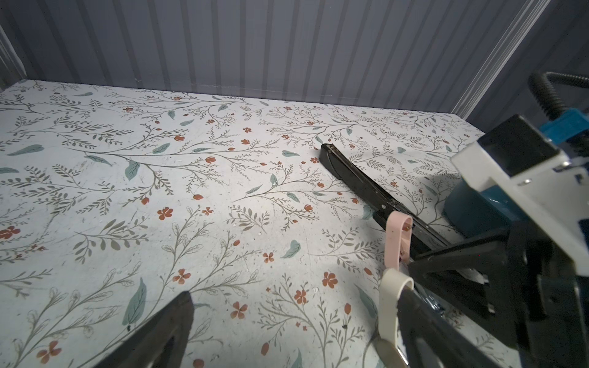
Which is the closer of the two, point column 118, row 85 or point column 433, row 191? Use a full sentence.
Weighing point column 118, row 85 against point column 433, row 191 for camera distance, the nearer is point column 433, row 191.
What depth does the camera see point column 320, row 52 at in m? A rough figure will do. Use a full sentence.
Seen from the camera, point column 320, row 52 lies at a depth of 0.52 m.
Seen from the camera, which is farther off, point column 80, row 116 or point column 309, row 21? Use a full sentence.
Seen from the camera, of point column 80, row 116 and point column 309, row 21 the further one is point column 309, row 21.
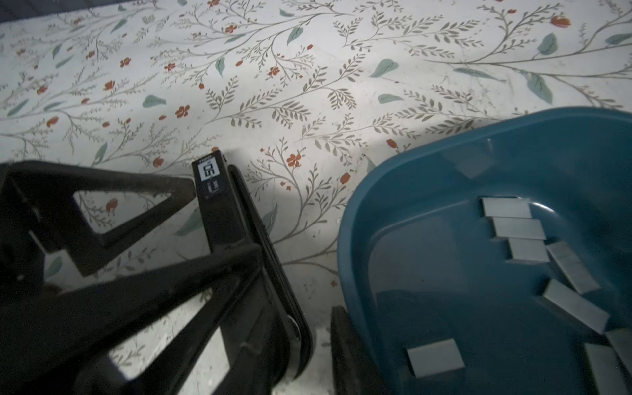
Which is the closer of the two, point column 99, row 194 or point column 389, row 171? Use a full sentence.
Weighing point column 99, row 194 against point column 389, row 171 for camera distance, the nearer is point column 389, row 171.
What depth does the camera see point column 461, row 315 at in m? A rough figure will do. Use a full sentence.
Seen from the camera, point column 461, row 315 lies at a depth of 0.13 m.
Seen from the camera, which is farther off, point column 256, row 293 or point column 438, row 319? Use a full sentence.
Seen from the camera, of point column 256, row 293 and point column 438, row 319 the further one is point column 438, row 319.
